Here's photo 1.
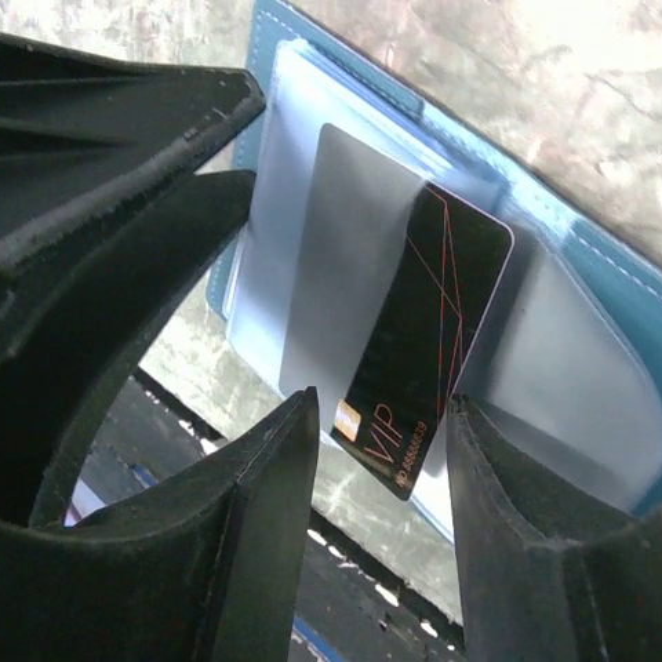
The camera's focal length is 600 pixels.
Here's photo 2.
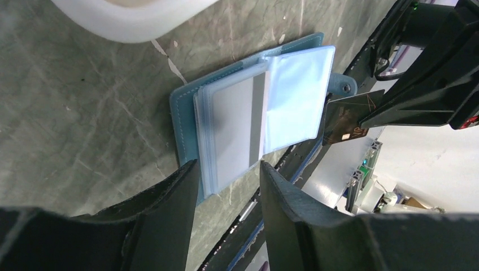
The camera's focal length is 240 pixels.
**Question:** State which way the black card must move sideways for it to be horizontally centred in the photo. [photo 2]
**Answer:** left

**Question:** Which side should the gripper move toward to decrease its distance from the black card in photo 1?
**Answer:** right

